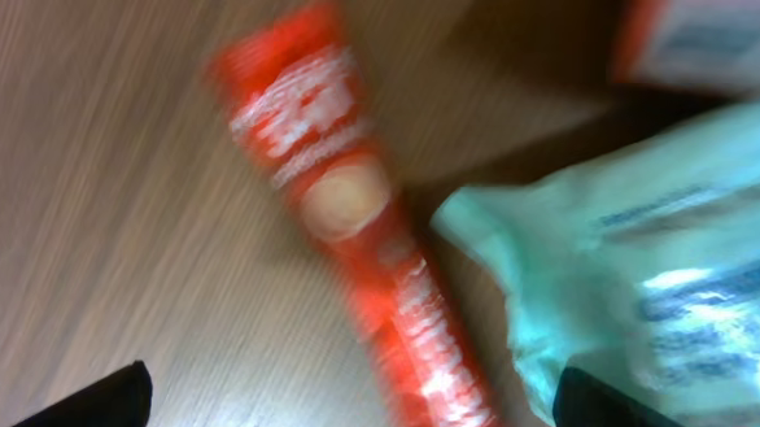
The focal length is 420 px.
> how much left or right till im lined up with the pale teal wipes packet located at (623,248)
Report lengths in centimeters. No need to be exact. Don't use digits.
Five centimetres right.
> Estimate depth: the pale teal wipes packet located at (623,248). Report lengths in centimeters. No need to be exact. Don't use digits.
Eight centimetres.
